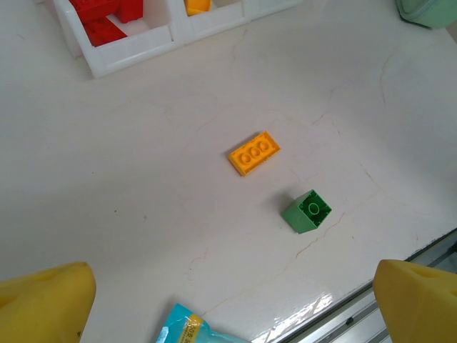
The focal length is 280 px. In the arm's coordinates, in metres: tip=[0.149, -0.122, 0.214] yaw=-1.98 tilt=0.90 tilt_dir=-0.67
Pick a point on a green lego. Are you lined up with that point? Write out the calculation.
Green lego: pixel (308, 210)
Going straight down, the gripper lands at: (170, 287)
Offset right in the image ≈ 0.136 m
Offset up in the image ≈ 0.075 m
Image right, in the arm's axes = (cos(yaw), sin(yaw)) = (cos(-1.98), sin(-1.98)) = (-0.398, -0.917)
Image up, in the arm's axes = (-sin(yaw), cos(yaw)) = (0.917, -0.398)
Move = offset right × image right + offset up × image up = 0.136 × (-0.398, -0.917) + 0.075 × (0.917, -0.398) = (0.015, -0.155) m
Target = tip + move = (0.149, -0.122) + (0.015, -0.155) = (0.164, -0.277) m
Length of the move = √(0.015² + (-0.155)²) = 0.156 m
Lined up (within 0.02 m)? 0.156 ≥ 0.02, so no
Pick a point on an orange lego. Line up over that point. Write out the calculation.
Orange lego: pixel (255, 151)
Going straight down, the gripper lands at: (170, 287)
Offset right in the image ≈ 0.091 m
Offset up in the image ≈ 0.153 m
Image right, in the arm's axes = (cos(yaw), sin(yaw)) = (cos(-1.98), sin(-1.98)) = (-0.398, -0.917)
Image up, in the arm's axes = (-sin(yaw), cos(yaw)) = (0.917, -0.398)
Move = offset right × image right + offset up × image up = 0.091 × (-0.398, -0.917) + 0.153 × (0.917, -0.398) = (0.104, -0.144) m
Target = tip + move = (0.149, -0.122) + (0.104, -0.144) = (0.253, -0.266) m
Length of the move = √(0.104² + (-0.144)²) = 0.178 m
Lined up before the move (within 0.02 m)? 0.178 ≥ 0.02, so no
